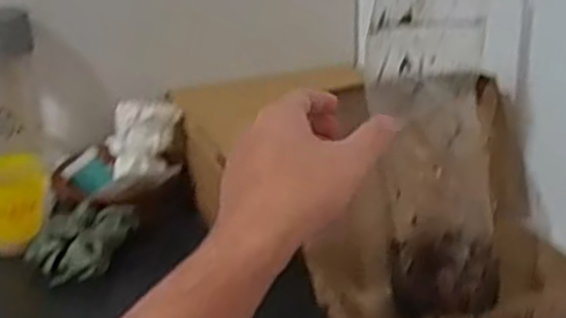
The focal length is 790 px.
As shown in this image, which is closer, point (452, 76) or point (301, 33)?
point (452, 76)

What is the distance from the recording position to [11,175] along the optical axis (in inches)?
30.21

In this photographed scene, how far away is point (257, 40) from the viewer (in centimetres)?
110.9

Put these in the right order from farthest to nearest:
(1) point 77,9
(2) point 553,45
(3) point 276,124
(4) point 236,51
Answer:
1. (4) point 236,51
2. (1) point 77,9
3. (2) point 553,45
4. (3) point 276,124

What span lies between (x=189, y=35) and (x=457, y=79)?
1.647 feet

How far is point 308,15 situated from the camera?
1113 mm

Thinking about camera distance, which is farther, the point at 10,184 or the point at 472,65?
the point at 10,184

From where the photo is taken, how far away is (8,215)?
30.40 inches

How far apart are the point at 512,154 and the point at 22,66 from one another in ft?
1.60

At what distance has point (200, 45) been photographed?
1083 mm

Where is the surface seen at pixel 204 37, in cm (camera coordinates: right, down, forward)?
(-10.7, -16.5, 108.2)

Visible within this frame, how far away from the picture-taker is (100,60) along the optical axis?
101.6cm

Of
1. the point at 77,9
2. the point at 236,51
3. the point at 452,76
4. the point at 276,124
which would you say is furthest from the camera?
the point at 236,51

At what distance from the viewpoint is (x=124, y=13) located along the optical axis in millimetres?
1012

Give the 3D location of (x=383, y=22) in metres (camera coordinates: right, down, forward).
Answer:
(0.074, -0.100, 0.580)

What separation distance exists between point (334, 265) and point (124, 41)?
497mm

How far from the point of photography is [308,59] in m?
1.13

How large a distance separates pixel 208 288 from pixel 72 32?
0.65m

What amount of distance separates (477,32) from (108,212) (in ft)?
1.27

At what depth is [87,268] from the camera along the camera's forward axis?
73.0 centimetres

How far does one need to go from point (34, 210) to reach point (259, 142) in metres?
0.39

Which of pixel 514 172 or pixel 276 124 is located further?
pixel 514 172

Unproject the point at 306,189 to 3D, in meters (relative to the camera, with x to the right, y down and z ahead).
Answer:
(0.013, 0.017, 0.450)
